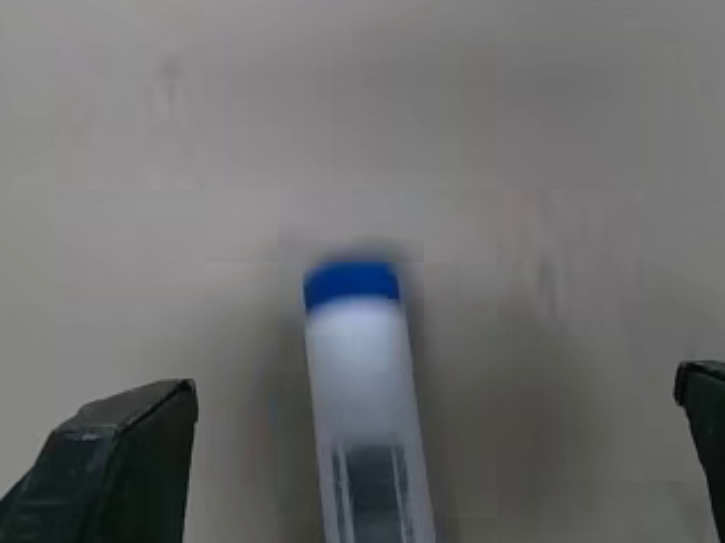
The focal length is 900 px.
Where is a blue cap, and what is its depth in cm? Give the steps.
Pixel: (334, 281)
Opposite edges: (305, 288), (398, 278)
Size in pixels = √((398 - 305)² + (288 - 278)²) = 94 px
Real size ≈ 1.4 cm
Depth = focal length · real size / size in pixels = 900 · 1.4 / 94 = 13.4 cm
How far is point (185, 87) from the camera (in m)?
0.150
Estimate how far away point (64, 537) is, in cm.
6.7
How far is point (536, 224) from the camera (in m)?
0.138
